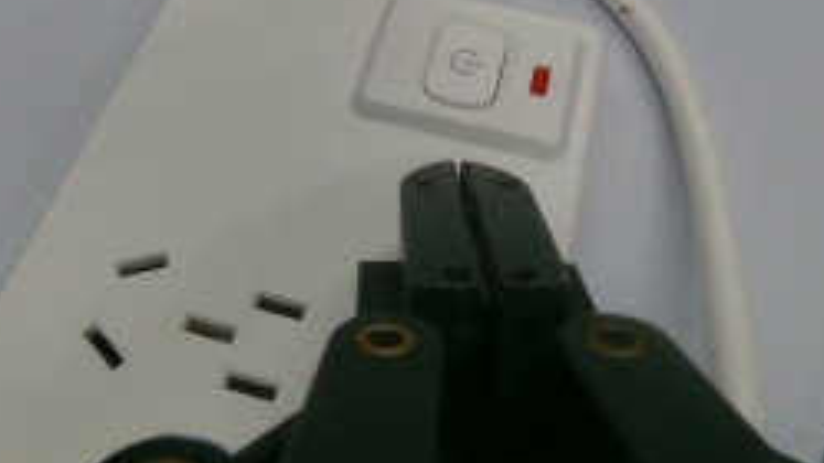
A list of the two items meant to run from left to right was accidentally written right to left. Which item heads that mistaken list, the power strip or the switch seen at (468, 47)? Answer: the switch
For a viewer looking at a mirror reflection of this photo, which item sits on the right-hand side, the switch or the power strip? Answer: the power strip
